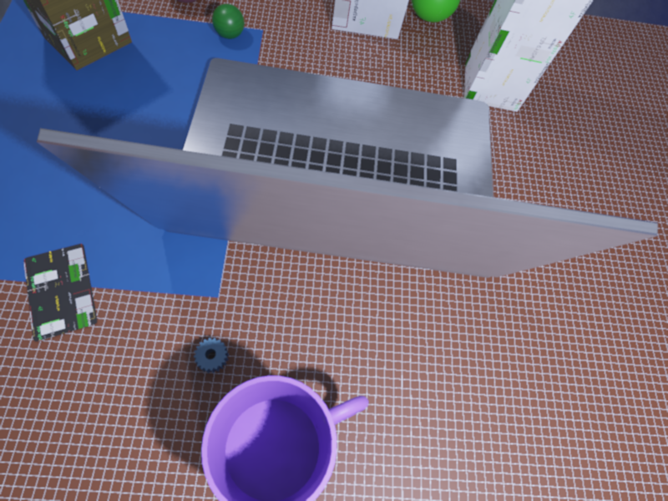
> closest to cam between the laptop at 338,203 and the mug at 272,441? Answer in JSON.
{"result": "laptop"}
> Hey, which is nearer the camera, the gear at 206,351 or point 339,117? Answer in JSON.
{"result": "gear at 206,351"}
> How far does the camera sit from the card at 59,292 in inches? Answer in JSON.
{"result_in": 16.7}
> Which object has the greater depth, point 279,237 or point 584,245? Answer in JSON.
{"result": "point 279,237"}
> Point 243,269 or point 379,118: which one is farther away from the camera? Answer in JSON.
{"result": "point 379,118"}
> Less than 40 in between the lens and point 561,124? Answer in JSON.
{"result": true}
